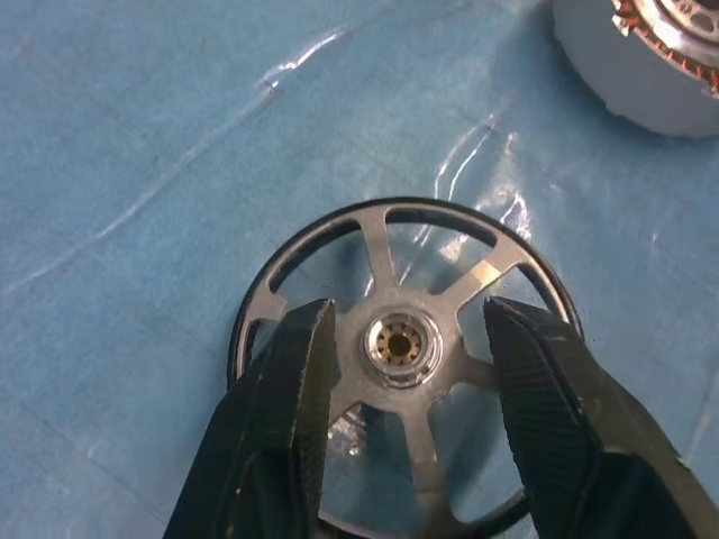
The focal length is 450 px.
Can you tell me whether the point at [173, 404] or the point at [383, 165] is closer to the camera? Return JSON. -> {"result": "point at [173, 404]"}
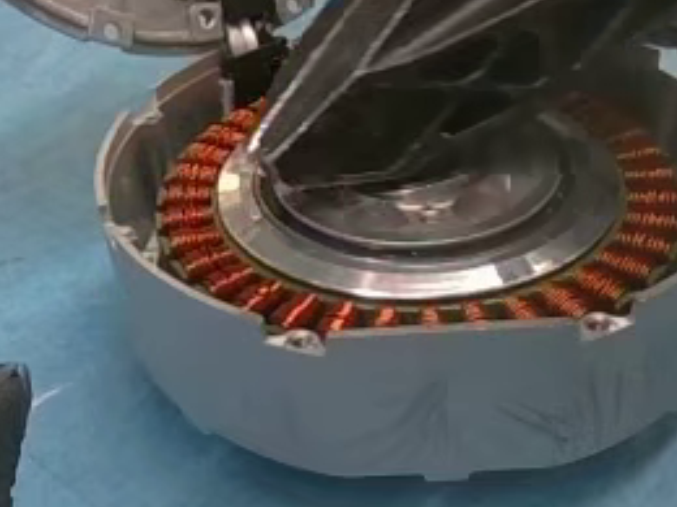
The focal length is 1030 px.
Can you tell me whether the point at [428, 250] or the point at [42, 297] is closer to the camera? Return JSON. -> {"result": "point at [428, 250]"}
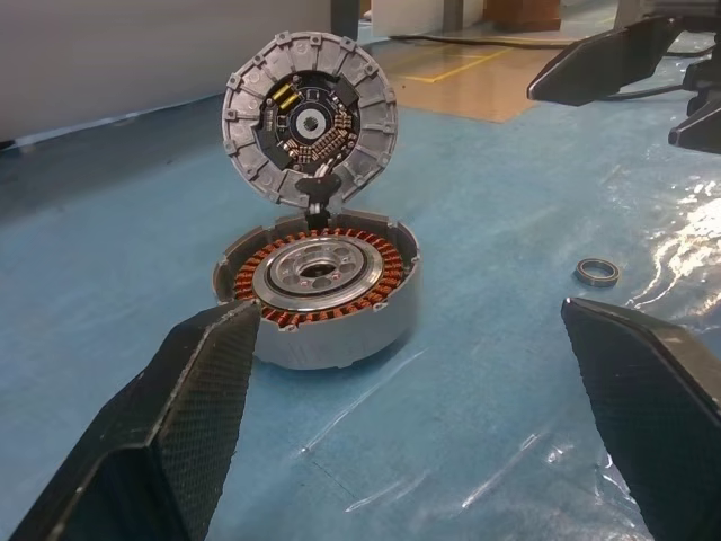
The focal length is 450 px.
Can you tell me whether the point at [525, 487] or the point at [516, 406] is closer to the camera? Return JSON. -> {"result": "point at [525, 487]"}
